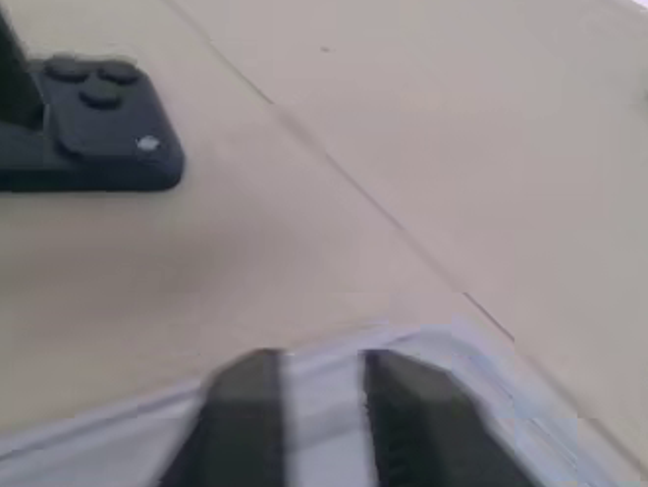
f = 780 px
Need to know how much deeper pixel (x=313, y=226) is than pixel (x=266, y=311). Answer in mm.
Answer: 43 mm
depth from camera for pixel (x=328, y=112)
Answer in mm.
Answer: 333 mm
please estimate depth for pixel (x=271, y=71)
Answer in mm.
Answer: 348 mm
